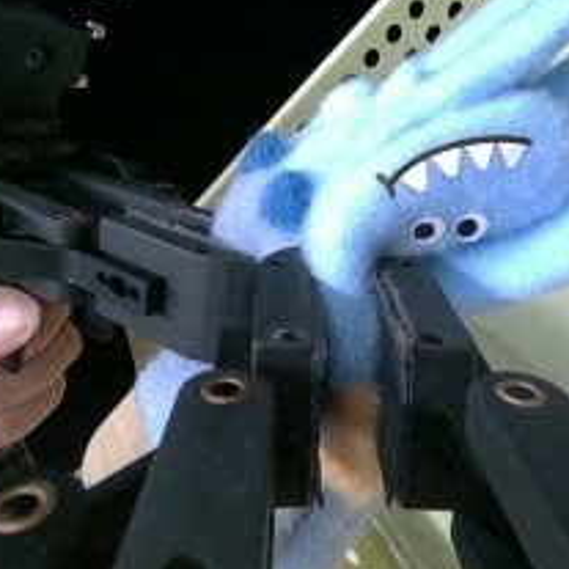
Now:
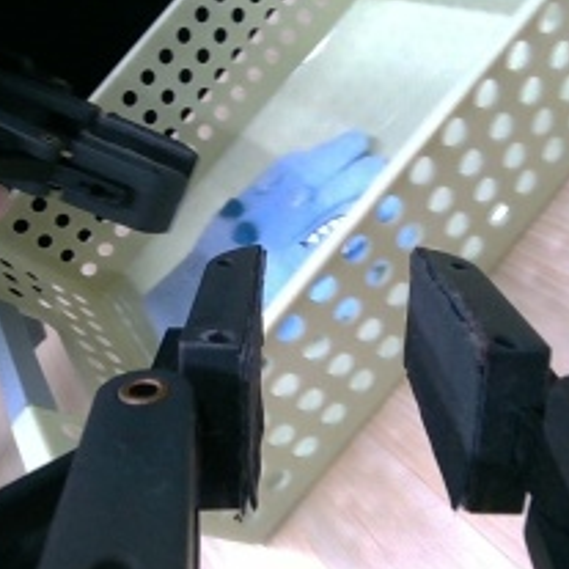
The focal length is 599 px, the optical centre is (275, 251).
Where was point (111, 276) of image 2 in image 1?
hidden
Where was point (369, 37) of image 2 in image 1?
out of view
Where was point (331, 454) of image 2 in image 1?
out of view
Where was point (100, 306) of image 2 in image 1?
hidden
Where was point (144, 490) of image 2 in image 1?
on the gripper
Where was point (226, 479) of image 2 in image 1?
on the gripper
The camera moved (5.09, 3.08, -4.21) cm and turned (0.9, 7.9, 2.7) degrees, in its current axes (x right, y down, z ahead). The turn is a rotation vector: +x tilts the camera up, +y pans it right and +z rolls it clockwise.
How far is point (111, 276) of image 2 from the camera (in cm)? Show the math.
Same point in image 1: hidden, so can't triangulate
Depth ≈ 35.5 cm
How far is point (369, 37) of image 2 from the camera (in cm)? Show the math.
Same point in image 1: out of view, so can't triangulate
Depth ≈ 33.9 cm
